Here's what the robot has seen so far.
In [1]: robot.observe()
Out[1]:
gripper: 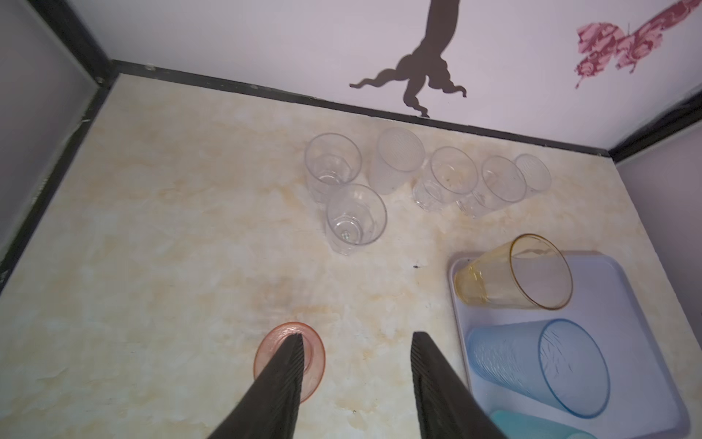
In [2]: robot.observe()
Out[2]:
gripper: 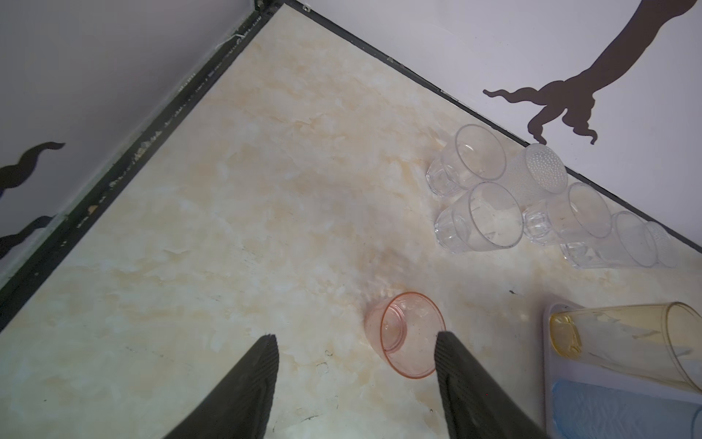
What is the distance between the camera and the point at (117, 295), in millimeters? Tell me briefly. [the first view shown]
From the lens, the point at (117, 295) is about 312 mm away.
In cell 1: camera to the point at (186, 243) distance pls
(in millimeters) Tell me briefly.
Along the camera's viewing axis, the point at (186, 243) is 352 mm out.
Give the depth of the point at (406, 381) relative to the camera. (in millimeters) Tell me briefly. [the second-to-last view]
Along the camera's viewing axis, the point at (406, 381) is 342 mm out.
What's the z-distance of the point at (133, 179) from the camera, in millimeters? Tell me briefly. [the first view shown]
Seen from the camera, the point at (133, 179) lies at a depth of 369 mm.
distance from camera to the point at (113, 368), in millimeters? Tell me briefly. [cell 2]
The point at (113, 368) appears at a camera distance of 232 mm.
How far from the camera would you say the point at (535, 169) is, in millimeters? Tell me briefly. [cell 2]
The range from the camera to the point at (535, 169) is 349 mm.
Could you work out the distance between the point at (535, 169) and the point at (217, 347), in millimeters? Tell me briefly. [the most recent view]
The distance of the point at (535, 169) from the point at (217, 347) is about 453 mm.
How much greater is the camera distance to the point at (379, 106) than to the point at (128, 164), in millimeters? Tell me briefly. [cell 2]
The point at (379, 106) is farther from the camera than the point at (128, 164) by 100 mm.
